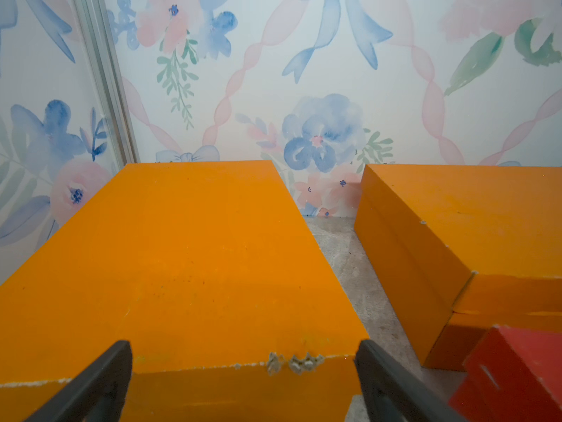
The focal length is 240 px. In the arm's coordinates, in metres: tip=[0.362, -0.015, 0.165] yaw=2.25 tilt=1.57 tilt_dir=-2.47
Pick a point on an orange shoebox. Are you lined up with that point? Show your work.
Orange shoebox: pixel (474, 238)
Spot straight below the gripper: (247, 399)
Offset right in the picture ≈ 0.203 m
Offset up in the picture ≈ 0.115 m
Picture right, in the arm's axes = (cos(yaw), sin(yaw)) = (cos(2.25), sin(2.25)) = (-0.628, 0.778)
Picture up, in the arm's axes = (-sin(yaw), cos(yaw)) = (-0.778, -0.628)
Move = offset right * picture right + offset up * picture up = 0.203 * (-0.628, 0.778) + 0.115 * (-0.778, -0.628) = (-0.217, 0.086) m
New position = tip + move = (0.362, -0.015) + (-0.217, 0.086) = (0.145, 0.071) m
Length of the move = sqrt((-0.217)^2 + 0.086^2) = 0.233 m
Lined up (within 0.02 m)? 0.233 >= 0.02, so no
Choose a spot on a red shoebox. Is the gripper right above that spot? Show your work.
Red shoebox: pixel (525, 381)
Spot straight below the gripper: (247, 399)
Offset right in the picture ≈ 0.139 m
Offset up in the picture ≈ 0.007 m
Picture right, in the arm's axes = (cos(yaw), sin(yaw)) = (cos(2.25), sin(2.25)) = (-0.628, 0.778)
Picture up, in the arm's axes = (-sin(yaw), cos(yaw)) = (-0.778, -0.628)
Move = offset right * picture right + offset up * picture up = 0.139 * (-0.628, 0.778) + 0.007 * (-0.778, -0.628) = (-0.093, 0.104) m
New position = tip + move = (0.362, -0.015) + (-0.093, 0.104) = (0.269, 0.089) m
Length of the move = sqrt((-0.093)^2 + 0.104^2) = 0.140 m
Lined up (within 0.02 m)? 0.140 >= 0.02, so no
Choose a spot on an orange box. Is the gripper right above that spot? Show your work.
Orange box: pixel (185, 270)
Spot straight below the gripper: (247, 399)
Offset right in the picture ≈ -0.047 m
Offset up in the picture ≈ 0.085 m
Picture right, in the arm's axes = (cos(yaw), sin(yaw)) = (cos(2.25), sin(2.25)) = (-0.628, 0.778)
Picture up, in the arm's axes = (-sin(yaw), cos(yaw)) = (-0.778, -0.628)
Move = offset right * picture right + offset up * picture up = -0.047 * (-0.628, 0.778) + 0.085 * (-0.778, -0.628) = (-0.037, -0.090) m
New position = tip + move = (0.362, -0.015) + (-0.037, -0.090) = (0.325, -0.105) m
Length of the move = sqrt((-0.037)^2 + (-0.090)^2) = 0.097 m
Lined up (within 0.02 m)? 0.097 >= 0.02, so no
